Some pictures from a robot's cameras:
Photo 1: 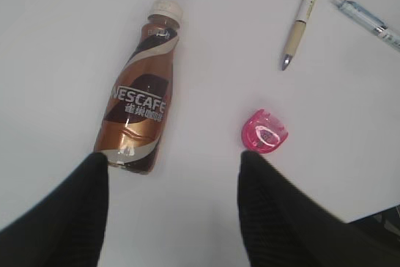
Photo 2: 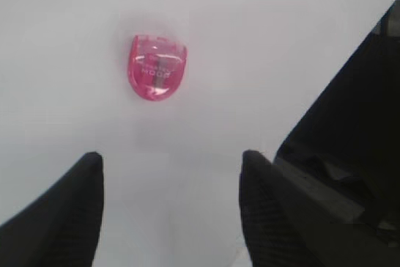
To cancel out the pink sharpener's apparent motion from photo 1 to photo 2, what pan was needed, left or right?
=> Left
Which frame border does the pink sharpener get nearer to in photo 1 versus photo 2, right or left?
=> Right
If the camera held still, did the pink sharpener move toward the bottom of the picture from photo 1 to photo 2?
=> No
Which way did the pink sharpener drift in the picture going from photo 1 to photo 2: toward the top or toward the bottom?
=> Toward the top
